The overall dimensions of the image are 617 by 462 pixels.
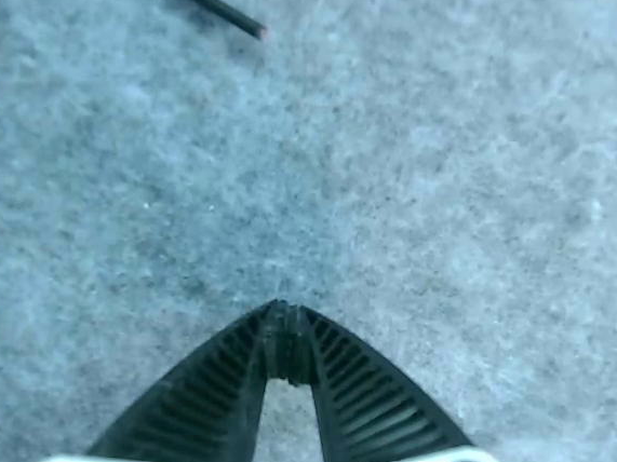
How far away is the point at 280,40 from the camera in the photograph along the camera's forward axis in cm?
11.9

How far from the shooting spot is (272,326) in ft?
0.357

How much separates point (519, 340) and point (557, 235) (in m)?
0.030

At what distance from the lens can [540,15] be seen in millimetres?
119

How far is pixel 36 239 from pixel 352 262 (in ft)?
0.260

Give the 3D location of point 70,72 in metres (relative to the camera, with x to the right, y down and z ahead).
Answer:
(-0.057, -0.038, 0.119)

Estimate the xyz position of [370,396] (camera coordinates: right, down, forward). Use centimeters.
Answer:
(1.2, 3.1, 9.2)

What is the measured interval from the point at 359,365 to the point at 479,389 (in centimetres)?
5.1

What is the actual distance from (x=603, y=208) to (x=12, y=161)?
0.490 ft

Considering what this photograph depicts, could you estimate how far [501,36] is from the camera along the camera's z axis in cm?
11.9

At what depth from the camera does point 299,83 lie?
120 mm

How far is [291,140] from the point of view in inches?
4.78

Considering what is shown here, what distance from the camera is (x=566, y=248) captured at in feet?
0.414

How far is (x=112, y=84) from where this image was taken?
0.120 meters

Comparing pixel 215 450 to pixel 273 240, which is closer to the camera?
pixel 215 450

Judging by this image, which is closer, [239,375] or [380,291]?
[239,375]

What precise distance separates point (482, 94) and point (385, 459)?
0.088 metres

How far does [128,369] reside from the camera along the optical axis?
12.8 cm

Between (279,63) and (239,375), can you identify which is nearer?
(239,375)

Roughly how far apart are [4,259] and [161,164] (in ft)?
0.150

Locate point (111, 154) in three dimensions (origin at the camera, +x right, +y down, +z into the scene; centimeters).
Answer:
(-4.8, -1.9, 12.2)
